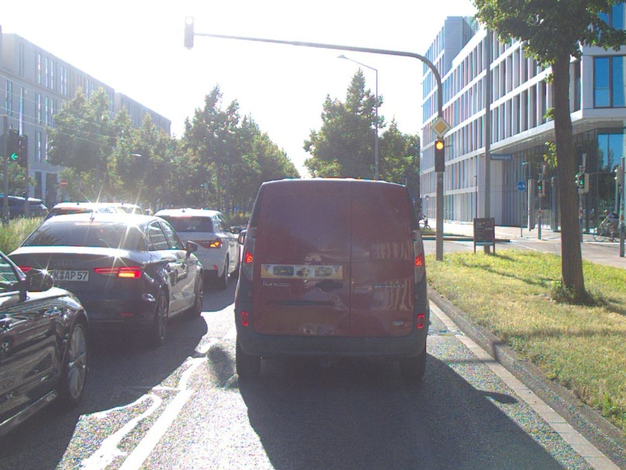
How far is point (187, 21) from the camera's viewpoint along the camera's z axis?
23.1 metres

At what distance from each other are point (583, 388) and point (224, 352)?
394cm

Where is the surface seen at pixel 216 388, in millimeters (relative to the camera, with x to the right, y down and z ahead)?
(-804, 1227, 7337)

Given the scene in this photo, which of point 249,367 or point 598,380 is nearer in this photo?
point 598,380

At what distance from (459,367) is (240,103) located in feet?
203

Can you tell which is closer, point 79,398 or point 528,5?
point 79,398

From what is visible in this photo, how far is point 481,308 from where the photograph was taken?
12.1 meters

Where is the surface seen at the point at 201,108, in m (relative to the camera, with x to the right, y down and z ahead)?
(-9.19, -10.00, 71.78)

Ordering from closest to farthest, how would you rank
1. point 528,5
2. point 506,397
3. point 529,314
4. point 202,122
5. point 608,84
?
point 506,397 < point 529,314 < point 528,5 < point 608,84 < point 202,122

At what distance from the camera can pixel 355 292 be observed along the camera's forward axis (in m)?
7.38

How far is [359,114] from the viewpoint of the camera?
70.6 meters

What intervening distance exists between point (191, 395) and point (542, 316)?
18.5 feet

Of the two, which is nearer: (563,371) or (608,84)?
(563,371)

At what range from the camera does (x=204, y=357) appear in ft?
29.6

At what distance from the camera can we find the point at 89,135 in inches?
2798

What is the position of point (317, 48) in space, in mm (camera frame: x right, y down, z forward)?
(125, -4793, 23212)

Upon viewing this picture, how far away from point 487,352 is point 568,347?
3.88ft

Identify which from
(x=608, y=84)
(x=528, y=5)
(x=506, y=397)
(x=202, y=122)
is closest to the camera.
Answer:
(x=506, y=397)

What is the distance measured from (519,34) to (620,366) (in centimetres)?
765

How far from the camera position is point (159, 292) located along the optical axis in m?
9.43

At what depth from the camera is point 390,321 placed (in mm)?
7496

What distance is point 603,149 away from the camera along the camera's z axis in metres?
53.1

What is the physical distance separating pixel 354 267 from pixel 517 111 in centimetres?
6240
